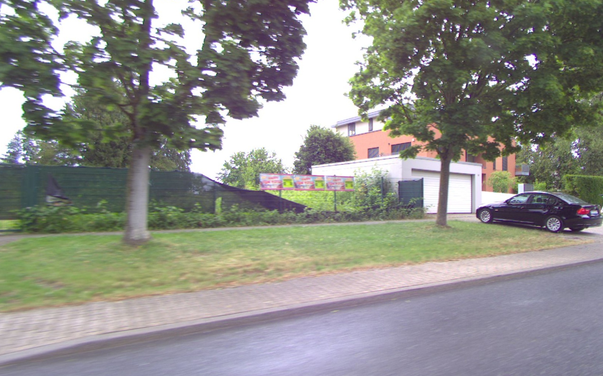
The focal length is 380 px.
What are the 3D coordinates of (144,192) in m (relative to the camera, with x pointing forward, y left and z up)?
(8.27, 3.38, -0.11)

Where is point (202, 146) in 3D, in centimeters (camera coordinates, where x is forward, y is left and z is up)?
(894, 232, 95)

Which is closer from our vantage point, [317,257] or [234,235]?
[317,257]

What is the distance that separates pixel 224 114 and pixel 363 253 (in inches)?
155

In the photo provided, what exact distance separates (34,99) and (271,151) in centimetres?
5371

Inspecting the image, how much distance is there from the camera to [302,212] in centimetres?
1478

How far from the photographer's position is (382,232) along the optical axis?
34.3 ft

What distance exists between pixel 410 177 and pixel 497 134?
5.36 m

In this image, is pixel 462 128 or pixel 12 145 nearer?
pixel 462 128

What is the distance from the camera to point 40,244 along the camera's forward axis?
314 inches

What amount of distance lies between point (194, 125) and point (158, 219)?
652cm

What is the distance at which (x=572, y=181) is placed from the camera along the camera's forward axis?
92.2 feet

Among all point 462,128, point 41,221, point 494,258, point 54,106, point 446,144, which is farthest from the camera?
point 446,144

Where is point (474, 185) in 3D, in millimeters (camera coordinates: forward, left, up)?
(23297, -10933, 137)

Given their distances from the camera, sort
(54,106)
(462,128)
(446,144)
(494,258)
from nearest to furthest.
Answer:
1. (54,106)
2. (494,258)
3. (462,128)
4. (446,144)

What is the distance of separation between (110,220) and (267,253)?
6.48 metres

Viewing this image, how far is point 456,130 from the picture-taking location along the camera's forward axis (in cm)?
1104

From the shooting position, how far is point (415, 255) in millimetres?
7754

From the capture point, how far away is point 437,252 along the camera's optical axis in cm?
806

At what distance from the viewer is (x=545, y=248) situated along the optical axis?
8898mm

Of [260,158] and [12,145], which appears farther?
[12,145]

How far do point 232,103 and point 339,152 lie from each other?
19.7m

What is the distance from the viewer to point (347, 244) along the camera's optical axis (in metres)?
8.75
